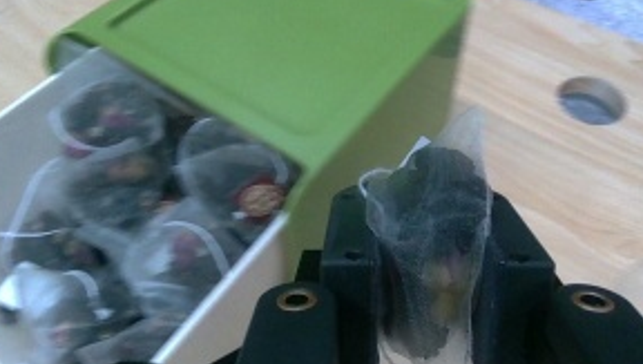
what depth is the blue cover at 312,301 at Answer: not in view
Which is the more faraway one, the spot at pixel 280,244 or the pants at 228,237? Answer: no pants in this image
Tell me the distance from the viewpoint to the spot at pixel 543,226. Answer: around 0.290 meters
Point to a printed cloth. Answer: no printed cloth in view
Give the pixel coordinates of the green box. Answer: 275,41
